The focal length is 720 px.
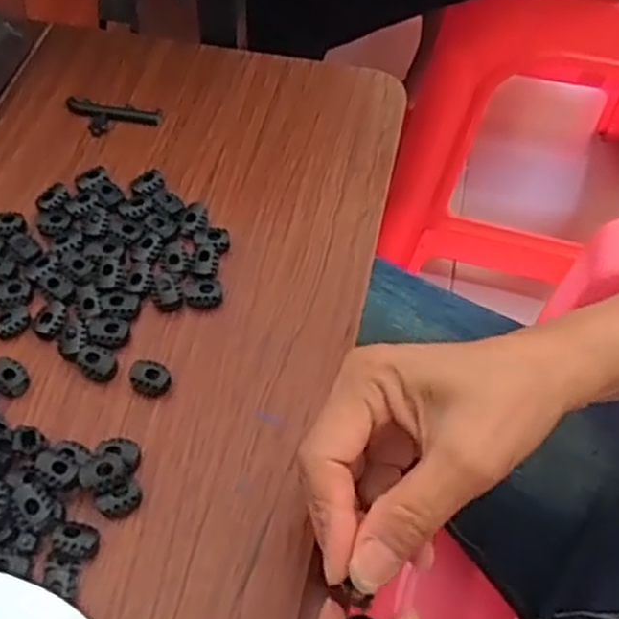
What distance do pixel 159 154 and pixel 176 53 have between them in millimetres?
104

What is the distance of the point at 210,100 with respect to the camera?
0.502 metres

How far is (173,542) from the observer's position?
1.158ft

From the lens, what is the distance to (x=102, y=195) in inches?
17.48

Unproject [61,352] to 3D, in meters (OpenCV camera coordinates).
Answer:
(-0.137, 0.023, 0.391)

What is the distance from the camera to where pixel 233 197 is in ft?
1.511

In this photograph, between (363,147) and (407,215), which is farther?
(407,215)

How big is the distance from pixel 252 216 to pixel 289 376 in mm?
115

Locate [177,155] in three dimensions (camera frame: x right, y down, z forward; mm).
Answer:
(-89, -104, 474)

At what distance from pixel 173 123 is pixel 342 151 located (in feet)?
0.392

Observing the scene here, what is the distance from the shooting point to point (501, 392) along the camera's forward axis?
0.288 m

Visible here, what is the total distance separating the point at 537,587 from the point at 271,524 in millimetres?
218

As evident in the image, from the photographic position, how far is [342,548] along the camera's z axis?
0.896 feet

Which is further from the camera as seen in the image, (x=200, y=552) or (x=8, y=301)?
(x=8, y=301)

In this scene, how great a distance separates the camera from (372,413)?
285 millimetres

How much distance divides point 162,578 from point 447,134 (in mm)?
629

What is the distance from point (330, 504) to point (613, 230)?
0.312 meters

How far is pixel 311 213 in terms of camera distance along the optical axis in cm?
45.2

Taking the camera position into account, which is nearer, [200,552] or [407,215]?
[200,552]

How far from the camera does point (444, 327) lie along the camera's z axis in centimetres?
53.2

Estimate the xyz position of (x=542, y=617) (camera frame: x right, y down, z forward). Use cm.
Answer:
(14.3, 19.0, 47.6)

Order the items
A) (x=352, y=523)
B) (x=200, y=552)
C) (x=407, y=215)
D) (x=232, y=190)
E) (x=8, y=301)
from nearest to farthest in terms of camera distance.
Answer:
(x=352, y=523)
(x=200, y=552)
(x=8, y=301)
(x=232, y=190)
(x=407, y=215)

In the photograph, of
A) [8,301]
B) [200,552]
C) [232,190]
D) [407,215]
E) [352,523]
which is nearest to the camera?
[352,523]
